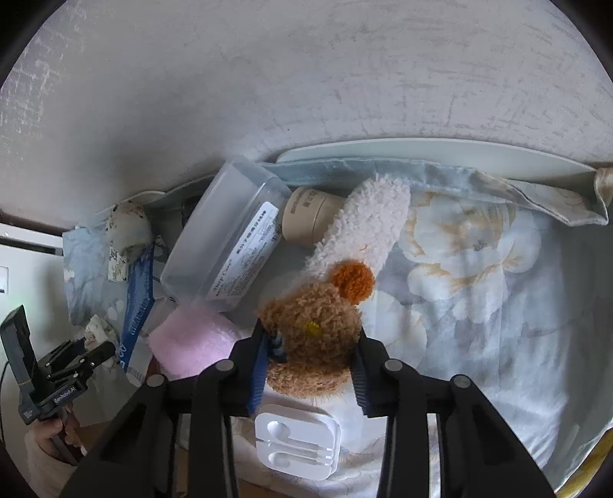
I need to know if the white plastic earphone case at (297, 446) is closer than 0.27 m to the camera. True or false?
True
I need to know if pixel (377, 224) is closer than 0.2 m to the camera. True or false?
True
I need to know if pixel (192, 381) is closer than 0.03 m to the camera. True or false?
False
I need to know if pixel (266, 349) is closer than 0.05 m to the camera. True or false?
False
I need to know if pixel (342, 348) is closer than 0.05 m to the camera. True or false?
False
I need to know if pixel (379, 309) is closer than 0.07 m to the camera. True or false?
False
